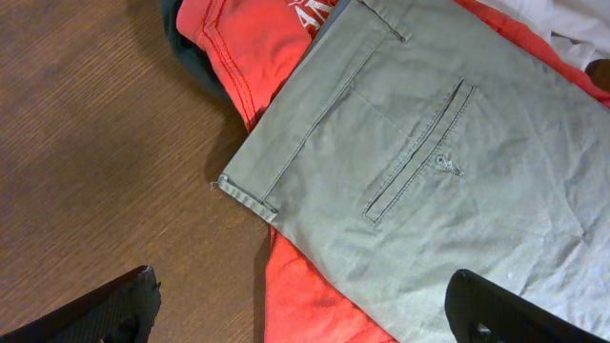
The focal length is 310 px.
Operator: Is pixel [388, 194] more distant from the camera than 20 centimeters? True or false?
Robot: True
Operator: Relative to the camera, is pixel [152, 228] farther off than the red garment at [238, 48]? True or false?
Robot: True
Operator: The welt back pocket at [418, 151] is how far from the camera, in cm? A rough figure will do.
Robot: 24 centimeters
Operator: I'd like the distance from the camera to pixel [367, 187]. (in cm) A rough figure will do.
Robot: 23 centimeters
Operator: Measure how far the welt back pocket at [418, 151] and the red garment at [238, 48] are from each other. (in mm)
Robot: 152 millimeters
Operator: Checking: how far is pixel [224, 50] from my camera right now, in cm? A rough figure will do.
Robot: 20 centimeters
